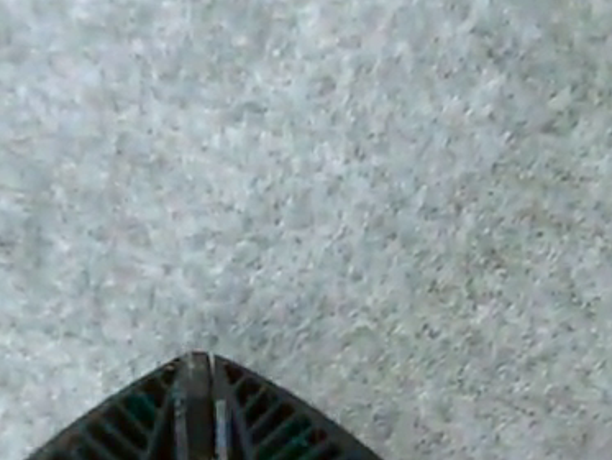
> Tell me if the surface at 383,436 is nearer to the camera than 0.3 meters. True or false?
True.
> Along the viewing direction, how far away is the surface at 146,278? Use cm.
13.1 centimeters.
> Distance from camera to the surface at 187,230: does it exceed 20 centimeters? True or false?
False.
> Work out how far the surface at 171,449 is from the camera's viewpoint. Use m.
0.114 meters.
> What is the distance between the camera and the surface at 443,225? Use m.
0.144 meters.
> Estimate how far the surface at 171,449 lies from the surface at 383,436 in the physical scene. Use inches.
1.9 inches.
